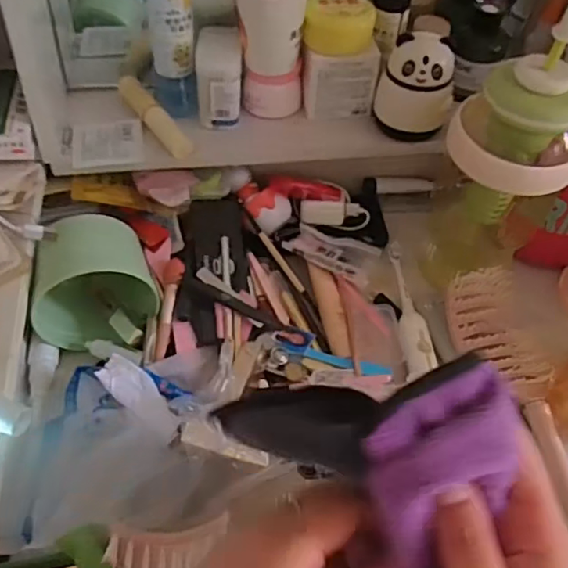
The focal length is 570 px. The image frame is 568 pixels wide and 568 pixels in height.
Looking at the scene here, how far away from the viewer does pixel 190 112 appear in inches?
23.34

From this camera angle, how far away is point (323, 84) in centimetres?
57.8

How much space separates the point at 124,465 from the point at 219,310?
0.167 metres

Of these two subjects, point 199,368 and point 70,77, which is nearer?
point 199,368

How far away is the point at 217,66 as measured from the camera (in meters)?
0.538

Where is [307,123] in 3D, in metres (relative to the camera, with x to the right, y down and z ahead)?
(0.026, -0.172, 0.610)

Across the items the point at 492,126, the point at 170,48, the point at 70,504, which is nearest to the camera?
the point at 70,504

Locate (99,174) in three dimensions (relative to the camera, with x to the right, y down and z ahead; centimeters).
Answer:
(-18.1, -10.8, 56.5)

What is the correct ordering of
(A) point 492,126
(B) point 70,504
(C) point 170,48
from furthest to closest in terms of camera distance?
(C) point 170,48, (A) point 492,126, (B) point 70,504

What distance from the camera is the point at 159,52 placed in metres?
0.546

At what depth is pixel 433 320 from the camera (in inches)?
22.07

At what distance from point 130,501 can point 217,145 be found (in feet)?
1.130

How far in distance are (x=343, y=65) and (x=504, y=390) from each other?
43.4 centimetres

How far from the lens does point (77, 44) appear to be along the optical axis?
0.679m

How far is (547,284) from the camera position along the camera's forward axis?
61.3 cm

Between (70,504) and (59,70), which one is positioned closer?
(70,504)

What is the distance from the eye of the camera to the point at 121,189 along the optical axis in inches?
22.25

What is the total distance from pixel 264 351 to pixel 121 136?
0.848 ft

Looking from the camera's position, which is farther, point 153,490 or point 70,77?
point 70,77

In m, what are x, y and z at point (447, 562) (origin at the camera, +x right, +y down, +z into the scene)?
(0.057, 0.097, 0.200)

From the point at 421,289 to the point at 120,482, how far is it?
339mm

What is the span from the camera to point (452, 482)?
20.3cm

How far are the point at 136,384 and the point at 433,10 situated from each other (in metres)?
0.513
